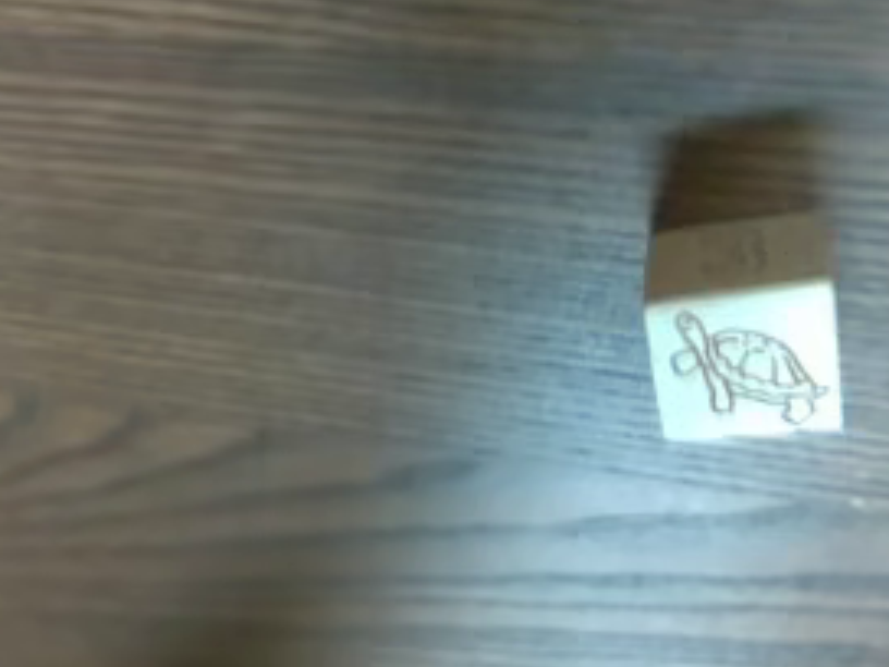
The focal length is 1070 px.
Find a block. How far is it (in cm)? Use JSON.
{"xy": [743, 344], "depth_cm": 17.6}
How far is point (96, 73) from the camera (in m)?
0.215
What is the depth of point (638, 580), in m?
0.250
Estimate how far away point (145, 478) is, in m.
0.273
